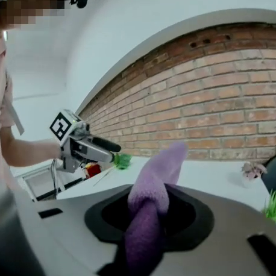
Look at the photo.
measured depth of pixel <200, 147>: 0.410 m.
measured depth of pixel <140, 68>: 0.549 m.
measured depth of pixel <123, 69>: 0.651 m.
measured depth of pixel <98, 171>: 1.441 m.
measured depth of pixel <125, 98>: 0.710 m.
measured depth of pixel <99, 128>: 1.117 m.
